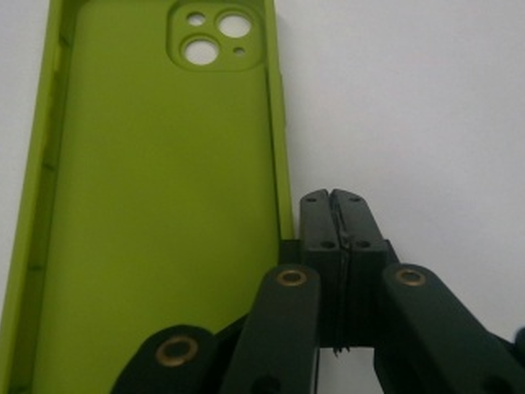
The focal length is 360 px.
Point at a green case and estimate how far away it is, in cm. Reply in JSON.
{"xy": [156, 217], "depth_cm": 9.9}
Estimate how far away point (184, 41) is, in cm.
13.5
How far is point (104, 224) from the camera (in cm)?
9.6
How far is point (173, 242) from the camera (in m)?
0.097
